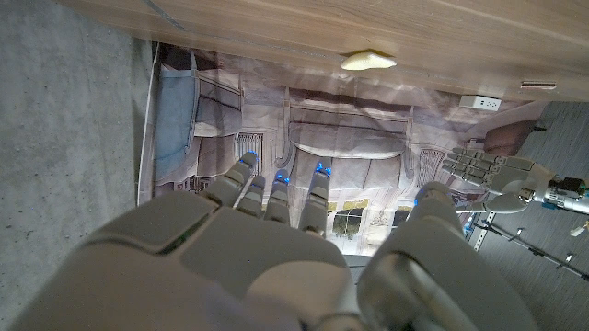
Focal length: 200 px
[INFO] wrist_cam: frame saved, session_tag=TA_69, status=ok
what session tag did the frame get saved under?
TA_69

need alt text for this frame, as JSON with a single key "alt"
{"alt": "Wrist camera view of a grey robot hand with blue-marked fingertips, with a wooden surface and a printed sheet beyond it"}

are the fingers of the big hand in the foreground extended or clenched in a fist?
extended, not in a fist

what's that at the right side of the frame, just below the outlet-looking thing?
It's another grey robotic hand.

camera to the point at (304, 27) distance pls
Approximately 34.3 cm.

